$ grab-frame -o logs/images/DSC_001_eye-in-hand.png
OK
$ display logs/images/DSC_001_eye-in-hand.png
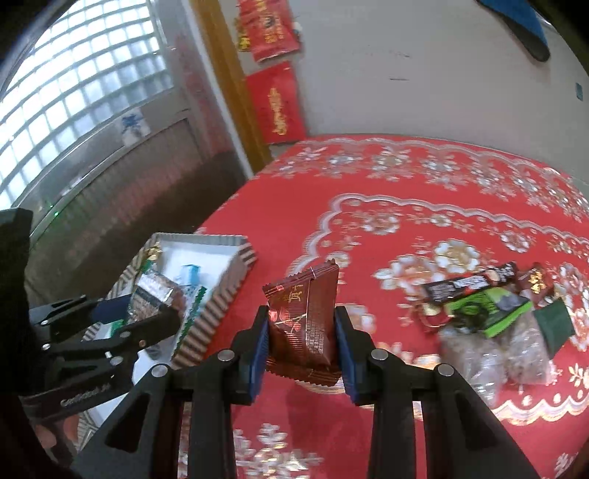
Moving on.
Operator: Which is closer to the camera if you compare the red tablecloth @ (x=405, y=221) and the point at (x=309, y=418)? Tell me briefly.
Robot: I'd say the point at (x=309, y=418).
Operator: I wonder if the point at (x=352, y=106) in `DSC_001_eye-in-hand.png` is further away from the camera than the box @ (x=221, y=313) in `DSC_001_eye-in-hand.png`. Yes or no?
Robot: Yes
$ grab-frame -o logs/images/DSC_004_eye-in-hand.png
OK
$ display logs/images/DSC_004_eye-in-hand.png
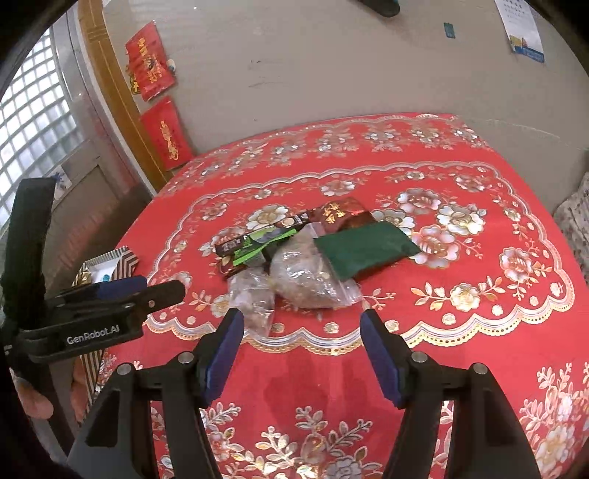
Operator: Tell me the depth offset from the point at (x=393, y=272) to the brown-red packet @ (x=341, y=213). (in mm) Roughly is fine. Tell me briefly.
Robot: Close to 33 millimeters.
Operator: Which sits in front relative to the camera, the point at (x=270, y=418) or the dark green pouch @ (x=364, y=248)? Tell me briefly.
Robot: I'd say the point at (x=270, y=418).
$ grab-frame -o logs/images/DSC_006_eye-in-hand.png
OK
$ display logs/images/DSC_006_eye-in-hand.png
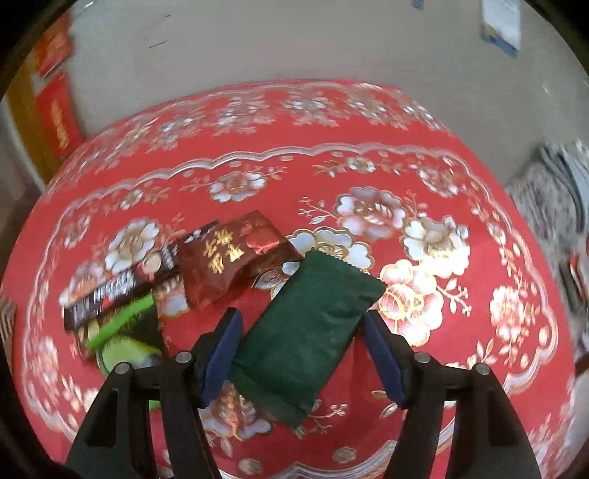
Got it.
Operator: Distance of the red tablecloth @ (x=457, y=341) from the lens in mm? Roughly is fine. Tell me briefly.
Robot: Depth: 112 millimeters.
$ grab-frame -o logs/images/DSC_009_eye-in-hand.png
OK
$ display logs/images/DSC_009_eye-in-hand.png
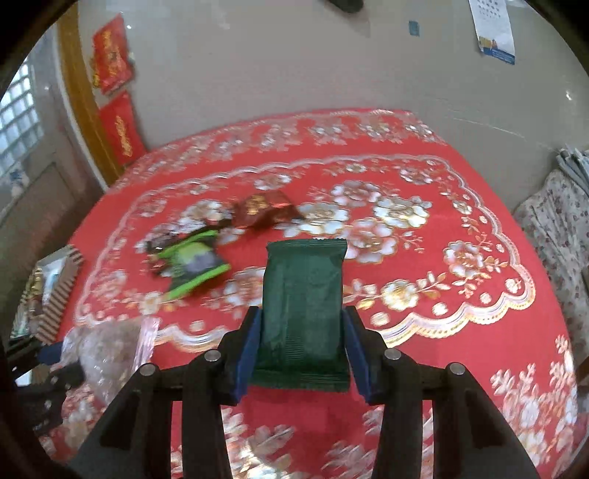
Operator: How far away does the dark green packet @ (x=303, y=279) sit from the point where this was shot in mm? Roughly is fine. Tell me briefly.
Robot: About 127 millimeters from the camera.
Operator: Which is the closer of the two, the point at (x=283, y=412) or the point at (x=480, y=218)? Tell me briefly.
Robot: Should be the point at (x=283, y=412).
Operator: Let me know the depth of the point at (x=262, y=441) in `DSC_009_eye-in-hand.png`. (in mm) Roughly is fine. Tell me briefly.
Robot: Close to 109 millimeters.
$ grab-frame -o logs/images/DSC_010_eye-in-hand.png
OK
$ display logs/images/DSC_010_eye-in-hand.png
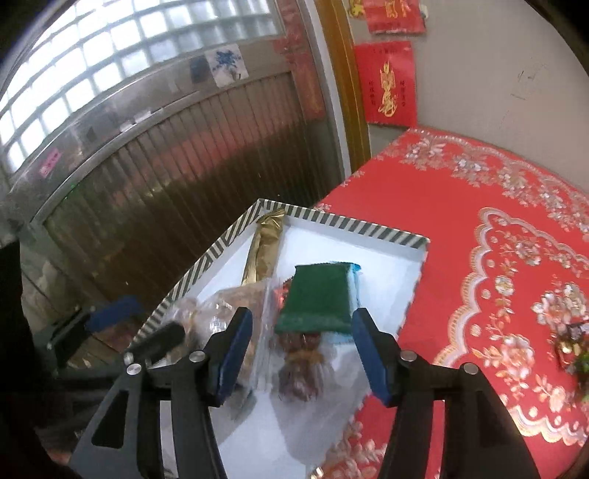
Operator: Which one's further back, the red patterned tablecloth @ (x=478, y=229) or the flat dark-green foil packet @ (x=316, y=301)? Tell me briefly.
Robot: The red patterned tablecloth is further.
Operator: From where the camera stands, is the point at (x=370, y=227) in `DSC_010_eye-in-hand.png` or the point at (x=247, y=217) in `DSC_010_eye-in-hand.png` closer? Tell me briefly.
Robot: The closer one is the point at (x=370, y=227) in `DSC_010_eye-in-hand.png`.
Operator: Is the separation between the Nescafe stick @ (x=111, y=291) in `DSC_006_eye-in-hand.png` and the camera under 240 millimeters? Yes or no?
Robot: Yes
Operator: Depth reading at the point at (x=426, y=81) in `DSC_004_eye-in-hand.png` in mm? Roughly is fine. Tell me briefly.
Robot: The point at (x=426, y=81) in `DSC_004_eye-in-hand.png` sits about 398 millimeters away.
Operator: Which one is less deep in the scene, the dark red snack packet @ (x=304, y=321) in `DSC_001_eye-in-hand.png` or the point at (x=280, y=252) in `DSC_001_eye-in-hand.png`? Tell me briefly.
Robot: Looks like the dark red snack packet @ (x=304, y=321) in `DSC_001_eye-in-hand.png`.
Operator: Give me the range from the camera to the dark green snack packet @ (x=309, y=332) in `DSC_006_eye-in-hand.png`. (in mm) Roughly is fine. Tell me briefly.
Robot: It's roughly 110 millimeters from the lens.
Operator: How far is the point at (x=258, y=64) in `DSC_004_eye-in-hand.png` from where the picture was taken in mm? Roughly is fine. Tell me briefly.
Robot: That's 445 millimeters.
